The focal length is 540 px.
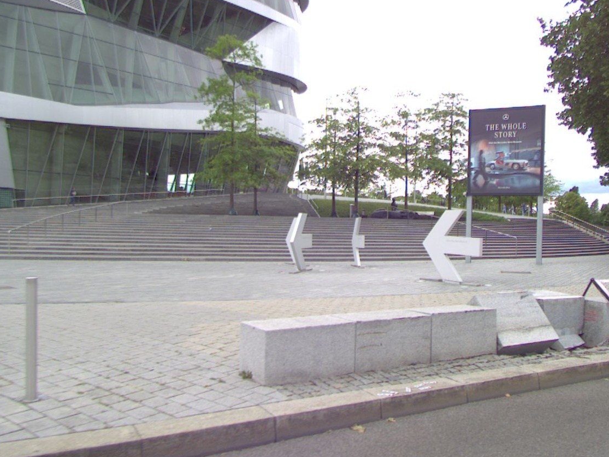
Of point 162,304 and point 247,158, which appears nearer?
point 162,304

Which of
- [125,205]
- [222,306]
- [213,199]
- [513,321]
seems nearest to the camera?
[513,321]

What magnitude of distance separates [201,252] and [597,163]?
30630mm

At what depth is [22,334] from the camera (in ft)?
21.0

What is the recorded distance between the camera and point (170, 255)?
2309 cm

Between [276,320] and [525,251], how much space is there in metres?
25.8

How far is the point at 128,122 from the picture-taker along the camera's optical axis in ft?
183

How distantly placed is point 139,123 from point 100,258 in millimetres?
37672

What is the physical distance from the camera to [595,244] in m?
37.7

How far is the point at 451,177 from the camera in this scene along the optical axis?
45.0m

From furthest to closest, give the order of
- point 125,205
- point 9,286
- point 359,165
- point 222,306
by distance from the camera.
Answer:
point 125,205, point 359,165, point 9,286, point 222,306

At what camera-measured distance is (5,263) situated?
745 inches

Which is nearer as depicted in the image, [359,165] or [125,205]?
[359,165]

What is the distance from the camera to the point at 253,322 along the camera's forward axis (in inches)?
289

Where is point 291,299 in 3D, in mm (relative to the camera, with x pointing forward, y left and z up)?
(9642, 227, -1209)

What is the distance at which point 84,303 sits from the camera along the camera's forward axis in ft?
29.3

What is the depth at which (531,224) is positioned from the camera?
43735 millimetres

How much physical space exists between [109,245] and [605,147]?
30595 millimetres

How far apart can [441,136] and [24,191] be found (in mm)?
36957

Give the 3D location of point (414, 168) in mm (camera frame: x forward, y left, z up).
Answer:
(45231, -9237, 4867)

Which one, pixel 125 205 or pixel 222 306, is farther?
pixel 125 205

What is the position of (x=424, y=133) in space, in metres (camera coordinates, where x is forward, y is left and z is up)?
(45.57, -10.18, 7.71)

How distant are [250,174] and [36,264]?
2168cm
